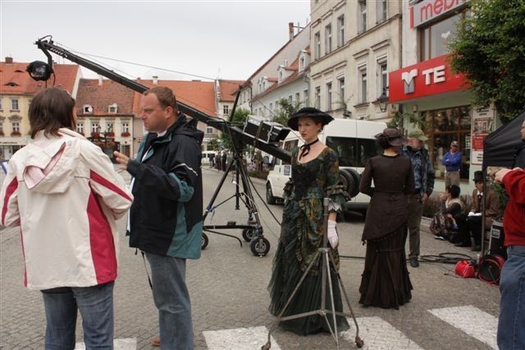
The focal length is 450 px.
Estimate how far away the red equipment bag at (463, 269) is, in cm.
593.8
